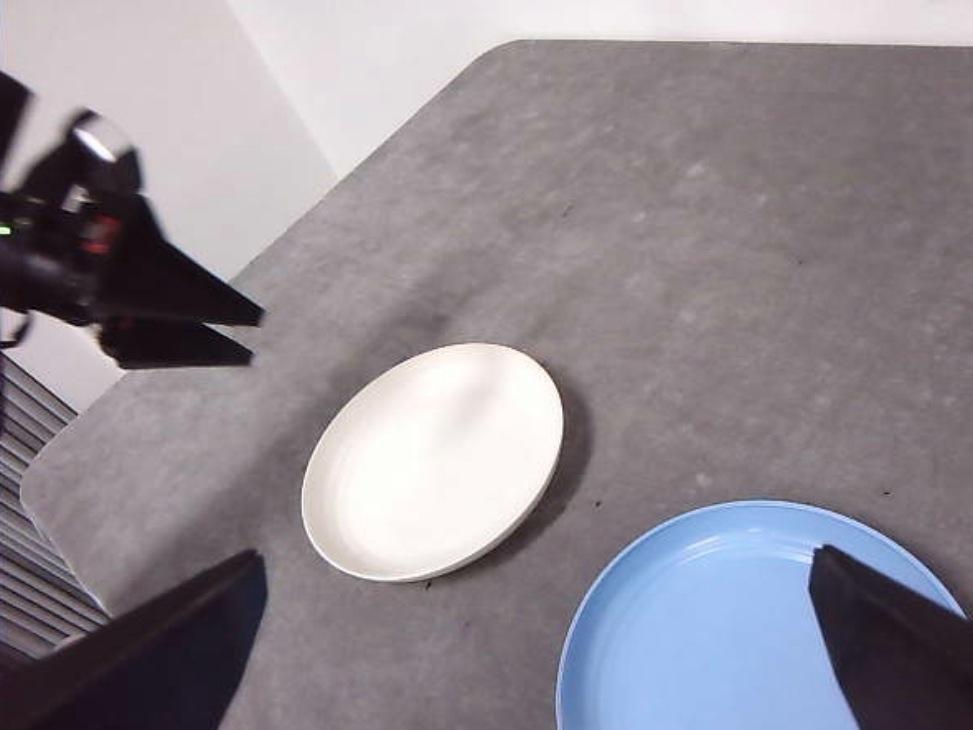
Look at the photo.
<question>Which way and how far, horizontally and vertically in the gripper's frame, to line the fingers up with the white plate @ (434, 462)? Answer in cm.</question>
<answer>left: 7.6 / down: 17.3</answer>
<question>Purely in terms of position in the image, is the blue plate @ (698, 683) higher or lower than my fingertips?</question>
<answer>Lower.</answer>
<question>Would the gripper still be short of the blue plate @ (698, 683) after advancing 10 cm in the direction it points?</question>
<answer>Yes.</answer>
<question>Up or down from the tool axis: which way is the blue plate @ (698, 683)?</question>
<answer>down</answer>
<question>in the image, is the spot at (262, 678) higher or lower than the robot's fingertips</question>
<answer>Lower.</answer>
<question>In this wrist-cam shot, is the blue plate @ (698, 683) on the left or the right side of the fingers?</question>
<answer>right</answer>
